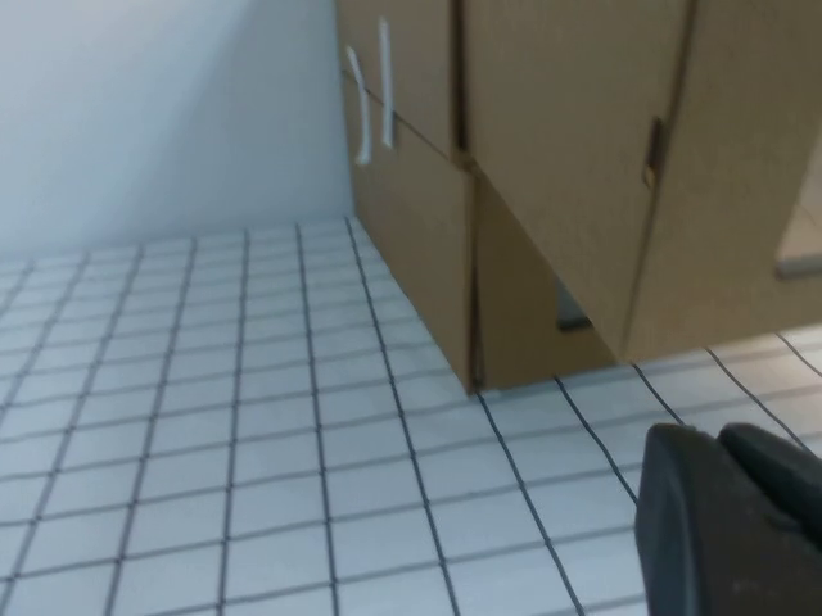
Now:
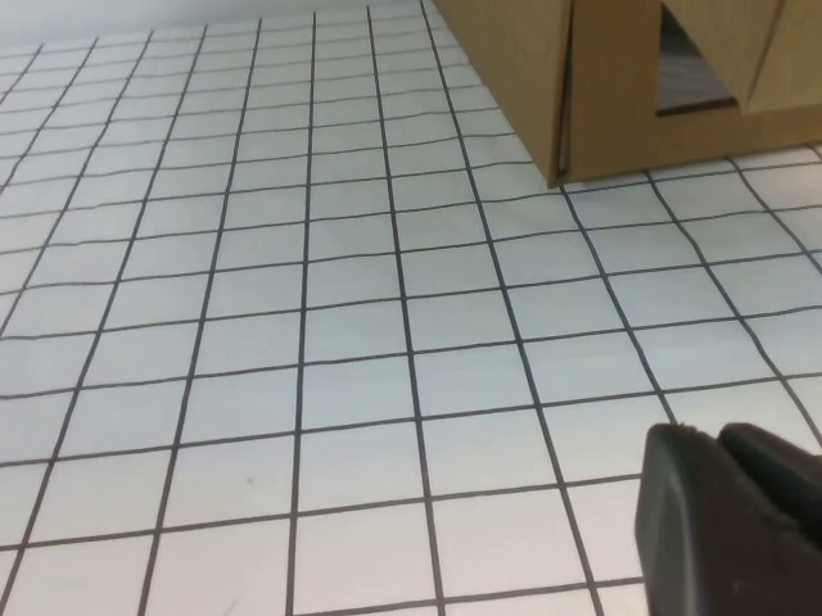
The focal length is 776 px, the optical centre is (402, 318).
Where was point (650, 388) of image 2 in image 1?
[570, 604]
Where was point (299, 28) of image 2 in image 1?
[232, 246]
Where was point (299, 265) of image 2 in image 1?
[224, 490]
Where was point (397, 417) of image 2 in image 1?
out of view
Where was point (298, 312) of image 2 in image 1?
[221, 543]
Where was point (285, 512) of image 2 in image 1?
out of view
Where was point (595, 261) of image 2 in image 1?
[513, 469]
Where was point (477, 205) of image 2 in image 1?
[400, 418]
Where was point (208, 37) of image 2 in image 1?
[144, 257]
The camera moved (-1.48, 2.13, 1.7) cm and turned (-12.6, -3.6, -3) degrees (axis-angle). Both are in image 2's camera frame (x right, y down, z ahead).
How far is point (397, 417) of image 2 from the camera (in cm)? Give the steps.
Match in image 1: out of view, so can't triangulate
Depth ≈ 31.3 cm
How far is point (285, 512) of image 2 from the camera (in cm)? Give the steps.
Match in image 1: out of view, so can't triangulate
Depth ≈ 28.1 cm
